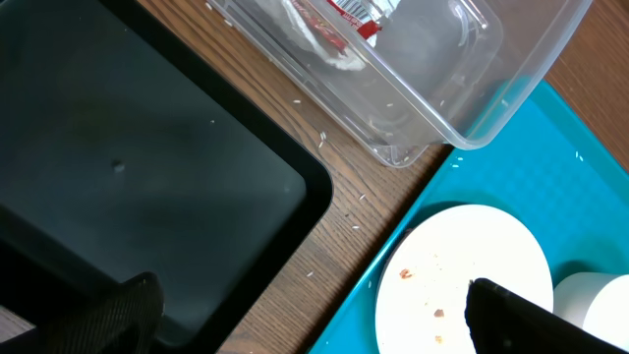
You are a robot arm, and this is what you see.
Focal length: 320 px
[INFO] forward reach from the fingertips to the white plate at pixel (473, 244): 17.1 centimetres
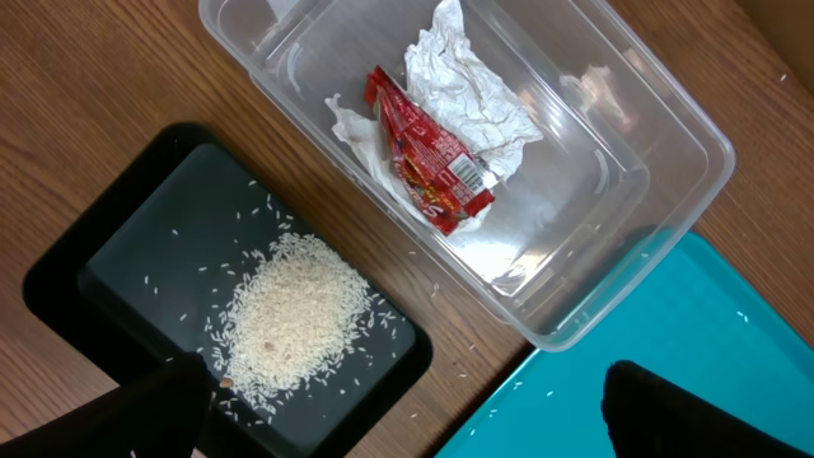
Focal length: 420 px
[INFO] forward reach from the fingertips to the black tray at pixel (182, 191): 24.7 centimetres
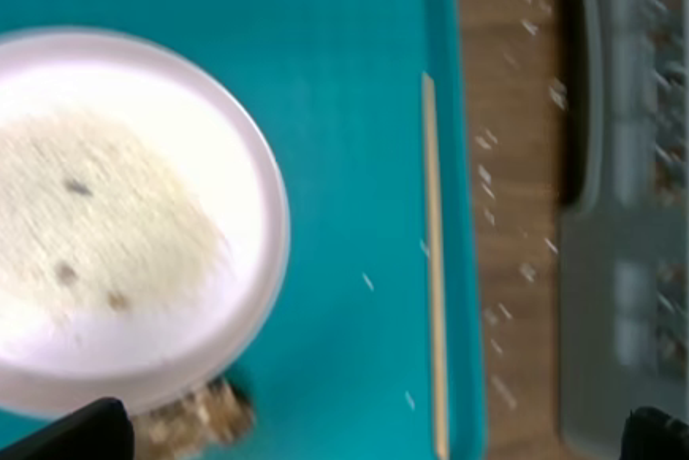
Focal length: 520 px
[INFO] forward reach from the fingertips to the white plate at pixel (37, 360): 13.3 centimetres
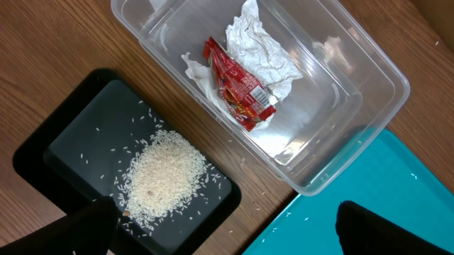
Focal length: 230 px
[INFO] forward reach from the fingertips to the red wrapper at pixel (245, 95): 23.2 centimetres
